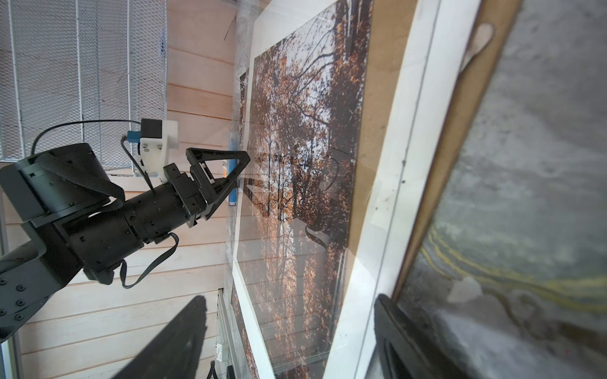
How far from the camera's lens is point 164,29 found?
370mm

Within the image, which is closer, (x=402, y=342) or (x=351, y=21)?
(x=402, y=342)

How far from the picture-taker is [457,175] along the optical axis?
0.076 meters

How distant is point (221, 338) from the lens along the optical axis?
553 millimetres

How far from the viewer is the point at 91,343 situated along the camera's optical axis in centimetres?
51.7

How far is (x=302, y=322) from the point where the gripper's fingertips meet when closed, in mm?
91

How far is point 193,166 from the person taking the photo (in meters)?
0.243

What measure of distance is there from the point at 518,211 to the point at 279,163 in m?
0.173

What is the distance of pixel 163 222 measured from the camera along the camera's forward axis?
0.839ft

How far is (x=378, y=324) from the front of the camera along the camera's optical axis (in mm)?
88

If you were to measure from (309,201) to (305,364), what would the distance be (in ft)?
0.388

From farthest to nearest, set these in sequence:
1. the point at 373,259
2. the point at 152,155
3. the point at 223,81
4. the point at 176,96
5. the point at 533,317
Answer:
the point at 223,81 → the point at 176,96 → the point at 152,155 → the point at 373,259 → the point at 533,317

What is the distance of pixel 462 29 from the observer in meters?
0.074

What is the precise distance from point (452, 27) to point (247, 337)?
38.0 cm

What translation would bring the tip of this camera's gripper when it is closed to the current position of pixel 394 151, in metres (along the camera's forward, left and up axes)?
(0.003, -0.050, 0.065)

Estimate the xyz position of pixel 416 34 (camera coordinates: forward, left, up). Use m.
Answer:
(0.089, -0.054, 0.060)

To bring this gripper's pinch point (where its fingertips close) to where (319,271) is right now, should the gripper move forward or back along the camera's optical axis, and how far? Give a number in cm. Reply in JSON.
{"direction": "forward", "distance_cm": 5.3}

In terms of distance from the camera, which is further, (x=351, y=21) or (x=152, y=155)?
(x=152, y=155)

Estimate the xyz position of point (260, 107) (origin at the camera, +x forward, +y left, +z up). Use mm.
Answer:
(280, 37, 97)

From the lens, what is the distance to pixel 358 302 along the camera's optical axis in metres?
0.115

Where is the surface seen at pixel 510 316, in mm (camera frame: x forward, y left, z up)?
(63, -67, -37)

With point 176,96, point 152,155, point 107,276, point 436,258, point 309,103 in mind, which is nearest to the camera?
point 436,258

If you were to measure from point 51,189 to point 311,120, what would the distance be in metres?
0.254

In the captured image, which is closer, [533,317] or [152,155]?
[533,317]

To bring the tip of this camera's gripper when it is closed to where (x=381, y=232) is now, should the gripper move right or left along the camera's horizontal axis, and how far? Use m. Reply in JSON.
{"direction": "right", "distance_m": 0.046}

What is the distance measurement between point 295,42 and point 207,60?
40.1 cm
